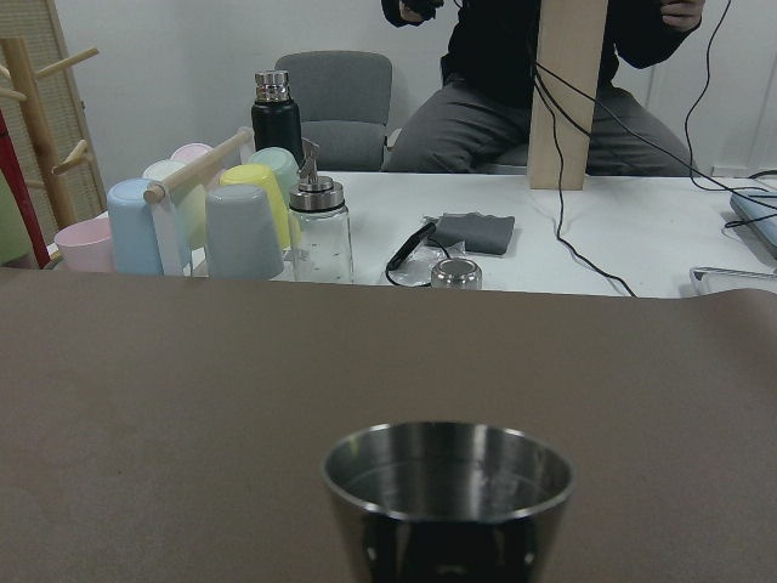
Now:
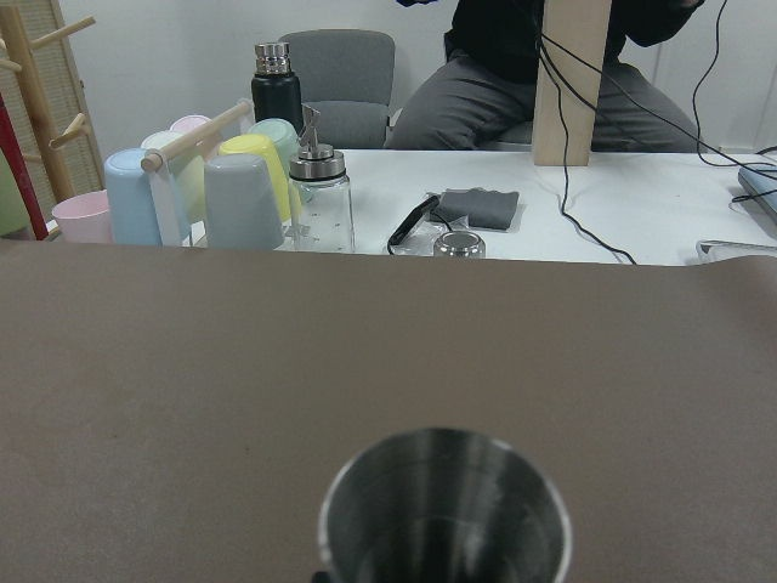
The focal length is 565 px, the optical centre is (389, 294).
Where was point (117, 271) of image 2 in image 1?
[119, 301]
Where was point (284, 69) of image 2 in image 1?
[284, 97]
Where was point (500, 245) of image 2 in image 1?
[497, 272]
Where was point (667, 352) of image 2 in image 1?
[660, 387]
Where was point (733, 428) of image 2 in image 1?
[725, 464]
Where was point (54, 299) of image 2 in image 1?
[57, 330]
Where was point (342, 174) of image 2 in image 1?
[341, 205]
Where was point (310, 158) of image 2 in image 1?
[309, 190]
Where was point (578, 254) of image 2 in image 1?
[574, 281]
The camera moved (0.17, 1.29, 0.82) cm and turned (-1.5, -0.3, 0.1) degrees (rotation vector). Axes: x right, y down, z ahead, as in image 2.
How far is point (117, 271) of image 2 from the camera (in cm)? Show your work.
Same point in image 1: (119, 301)
Lens distortion: small
Corrected for the turn = (119, 301) rotated by (1.5, 0.3, -0.1) degrees = (123, 287)
Parallax in y = 287 - 271 = 16 px
Pixels from centre = 287 - 294 = -7 px
Depth = (focal length * move down - pixels from centre * move ahead) / parallax = (565 * 1.29 - (-7) * 0.82) / 16 = (728.85 - (-5.74)) / 16 = 734.59 / 16 = 45.9 cm
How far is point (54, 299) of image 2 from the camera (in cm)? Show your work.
Same point in image 1: (57, 330)
Lens distortion: small
Corrected for the turn = (57, 330) rotated by (1.5, 0.3, -0.1) degrees = (61, 316)
Parallax in y = 316 - 299 = 17 px
Pixels from centre = 316 - 294 = 22 px
Depth = (focal length * move down - pixels from centre * move ahead) / parallax = (565 * 1.29 - 22 * 0.82) / 17 = (728.85 - 18.04) / 17 = 710.81 / 17 = 41.8 cm
